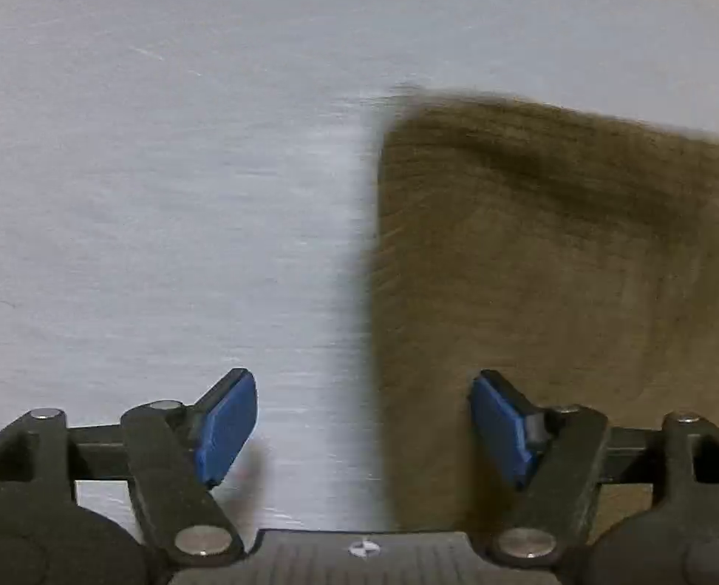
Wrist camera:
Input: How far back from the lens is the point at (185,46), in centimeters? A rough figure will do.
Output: ~35 cm
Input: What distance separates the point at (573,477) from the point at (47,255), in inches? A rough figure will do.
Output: ~10 in
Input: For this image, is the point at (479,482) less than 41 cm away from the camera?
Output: yes
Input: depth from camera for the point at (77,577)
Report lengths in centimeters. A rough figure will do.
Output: ~5 cm
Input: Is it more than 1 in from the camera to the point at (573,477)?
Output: yes
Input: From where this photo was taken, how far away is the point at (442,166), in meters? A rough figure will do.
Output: ~0.19 m
